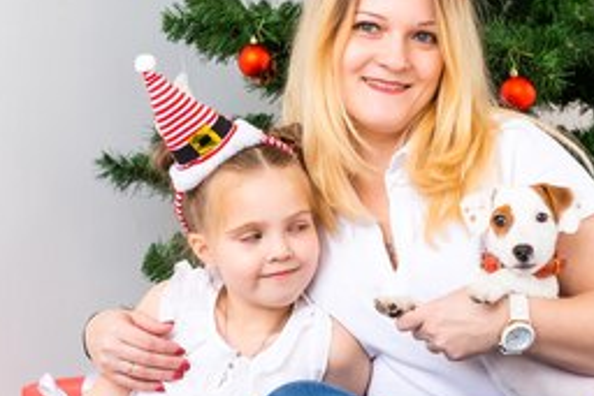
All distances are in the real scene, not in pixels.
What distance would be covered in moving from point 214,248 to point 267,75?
543 mm

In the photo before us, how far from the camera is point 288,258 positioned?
1796 mm

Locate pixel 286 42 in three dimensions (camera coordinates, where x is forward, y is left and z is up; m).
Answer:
(2.33, 0.01, 0.19)

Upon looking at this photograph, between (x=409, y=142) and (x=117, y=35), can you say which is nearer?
(x=409, y=142)

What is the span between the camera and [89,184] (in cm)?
265

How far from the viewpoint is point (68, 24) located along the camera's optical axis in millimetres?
2617

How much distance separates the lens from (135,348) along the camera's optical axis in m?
1.87

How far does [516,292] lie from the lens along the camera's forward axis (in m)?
1.71

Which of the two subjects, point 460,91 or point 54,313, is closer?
point 460,91

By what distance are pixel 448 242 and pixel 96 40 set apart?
100cm

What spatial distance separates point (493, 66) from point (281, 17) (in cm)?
28

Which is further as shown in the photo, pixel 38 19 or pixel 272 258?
pixel 38 19

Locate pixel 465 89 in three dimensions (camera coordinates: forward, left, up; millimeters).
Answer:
(1841, -165, 107)

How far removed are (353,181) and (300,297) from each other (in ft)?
0.42

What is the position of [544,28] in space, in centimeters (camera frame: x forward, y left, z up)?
(223, -29, 20)

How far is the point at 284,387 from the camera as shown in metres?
1.73

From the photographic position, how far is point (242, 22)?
2.32 metres

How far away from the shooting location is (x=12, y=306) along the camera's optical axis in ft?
8.41

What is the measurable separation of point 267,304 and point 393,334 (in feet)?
0.42

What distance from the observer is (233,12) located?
2.32 metres

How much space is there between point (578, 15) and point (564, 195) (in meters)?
0.53
